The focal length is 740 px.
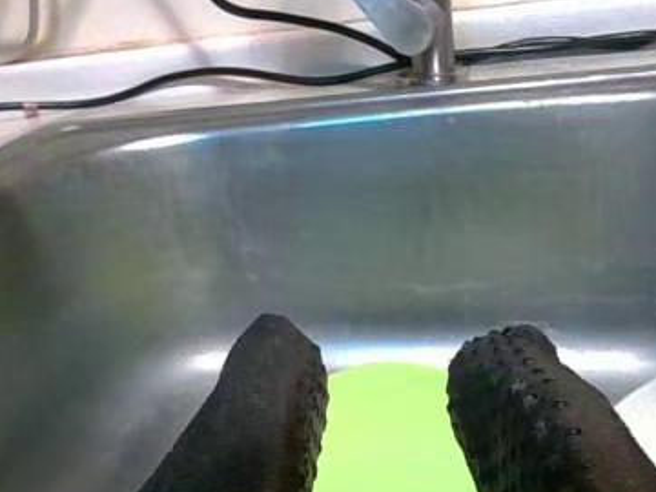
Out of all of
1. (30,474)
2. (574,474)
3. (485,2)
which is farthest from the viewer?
(485,2)

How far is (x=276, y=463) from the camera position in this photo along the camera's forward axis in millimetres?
68

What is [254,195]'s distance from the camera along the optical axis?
46.7 cm

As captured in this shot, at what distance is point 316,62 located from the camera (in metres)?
0.521

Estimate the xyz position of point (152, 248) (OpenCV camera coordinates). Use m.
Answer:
(-0.111, 0.002, 0.466)

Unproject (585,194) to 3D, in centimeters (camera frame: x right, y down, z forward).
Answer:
(15.3, -3.1, 42.8)

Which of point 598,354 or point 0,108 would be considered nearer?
point 598,354

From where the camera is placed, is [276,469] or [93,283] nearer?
[276,469]

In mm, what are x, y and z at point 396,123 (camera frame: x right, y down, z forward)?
(42, -74, 441)

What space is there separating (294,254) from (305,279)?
0.019m

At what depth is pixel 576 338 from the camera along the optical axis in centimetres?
45.0

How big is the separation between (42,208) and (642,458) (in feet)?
1.335

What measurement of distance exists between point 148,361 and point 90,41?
0.836 ft

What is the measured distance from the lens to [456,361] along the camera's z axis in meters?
0.101

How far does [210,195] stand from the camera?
0.466 m

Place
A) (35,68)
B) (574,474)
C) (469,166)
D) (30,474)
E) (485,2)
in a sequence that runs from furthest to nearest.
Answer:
(35,68) > (485,2) > (469,166) > (30,474) > (574,474)

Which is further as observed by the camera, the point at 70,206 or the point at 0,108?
the point at 0,108

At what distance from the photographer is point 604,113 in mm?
412

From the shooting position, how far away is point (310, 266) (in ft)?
1.573

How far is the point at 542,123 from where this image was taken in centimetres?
42.2

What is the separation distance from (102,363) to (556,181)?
30.0cm

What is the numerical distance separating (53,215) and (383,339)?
0.218 metres

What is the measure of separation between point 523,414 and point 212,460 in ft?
0.110
